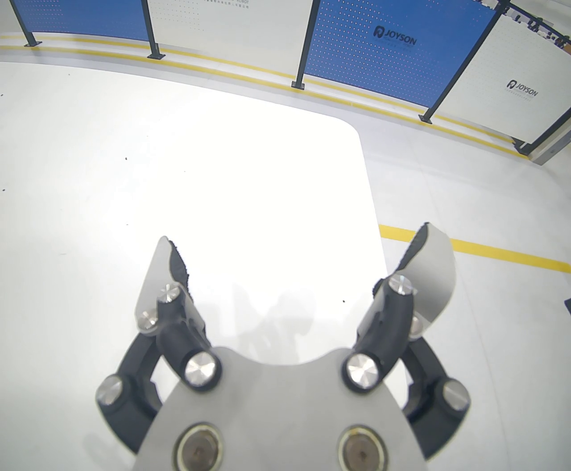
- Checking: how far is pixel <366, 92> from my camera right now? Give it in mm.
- 2123 mm, roughly.
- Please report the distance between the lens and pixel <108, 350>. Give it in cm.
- Roughly 16 cm from the viewpoint.
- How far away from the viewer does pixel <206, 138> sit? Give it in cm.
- I'd estimate 32 cm.
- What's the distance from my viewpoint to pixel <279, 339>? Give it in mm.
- Close to 186 mm.
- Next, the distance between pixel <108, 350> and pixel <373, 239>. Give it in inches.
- I get 11 in.
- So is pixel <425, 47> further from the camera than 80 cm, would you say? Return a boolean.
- True
